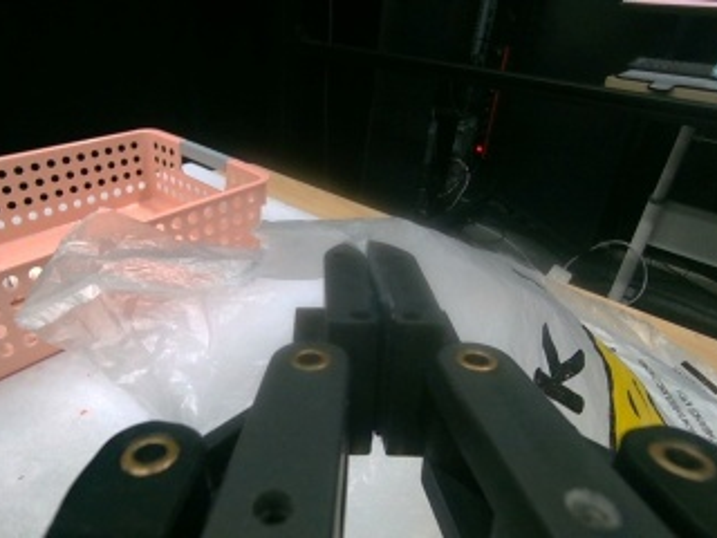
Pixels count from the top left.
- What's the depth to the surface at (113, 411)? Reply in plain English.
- Roughly 0.29 m.
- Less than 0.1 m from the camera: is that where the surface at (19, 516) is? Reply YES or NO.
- NO
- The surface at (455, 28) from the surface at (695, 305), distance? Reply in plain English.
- It's about 1.27 m.
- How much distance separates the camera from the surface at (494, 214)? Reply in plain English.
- It's roughly 2.02 m from the lens.
